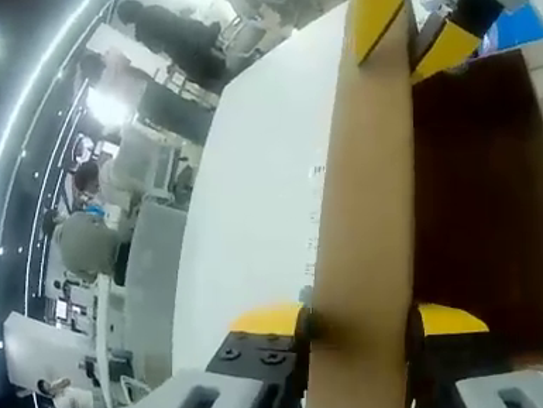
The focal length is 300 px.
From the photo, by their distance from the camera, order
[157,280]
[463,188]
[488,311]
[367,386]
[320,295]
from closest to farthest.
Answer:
[367,386] → [320,295] → [488,311] → [463,188] → [157,280]

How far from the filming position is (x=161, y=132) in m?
2.318

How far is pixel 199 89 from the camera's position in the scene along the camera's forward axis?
266.3 cm

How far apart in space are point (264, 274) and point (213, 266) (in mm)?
220

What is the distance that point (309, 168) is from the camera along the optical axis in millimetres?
534

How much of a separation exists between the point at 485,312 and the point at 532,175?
0.521 feet

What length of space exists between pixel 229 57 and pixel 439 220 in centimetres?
266.0

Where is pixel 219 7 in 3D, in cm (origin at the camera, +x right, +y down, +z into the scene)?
(-69.3, -201.7, 266.4)

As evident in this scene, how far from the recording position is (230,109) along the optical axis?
3.141ft

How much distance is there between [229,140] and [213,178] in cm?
12.1

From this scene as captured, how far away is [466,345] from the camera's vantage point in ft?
0.218

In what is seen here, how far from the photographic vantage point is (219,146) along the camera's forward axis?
0.926 meters

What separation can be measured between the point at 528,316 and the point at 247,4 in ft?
9.729

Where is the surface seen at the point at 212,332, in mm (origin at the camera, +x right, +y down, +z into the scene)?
(-158, 305, 667)

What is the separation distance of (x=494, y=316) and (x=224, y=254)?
57.7 cm

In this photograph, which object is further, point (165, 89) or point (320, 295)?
point (165, 89)

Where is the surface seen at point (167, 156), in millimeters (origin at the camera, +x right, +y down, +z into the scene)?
(-862, -360, 2301)

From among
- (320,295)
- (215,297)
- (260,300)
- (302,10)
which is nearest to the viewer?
(320,295)

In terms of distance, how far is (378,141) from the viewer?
0.124m

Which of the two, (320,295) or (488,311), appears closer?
(320,295)

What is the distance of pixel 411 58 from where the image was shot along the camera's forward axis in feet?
0.426

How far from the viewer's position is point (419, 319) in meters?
0.090

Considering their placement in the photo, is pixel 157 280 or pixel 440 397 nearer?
pixel 440 397
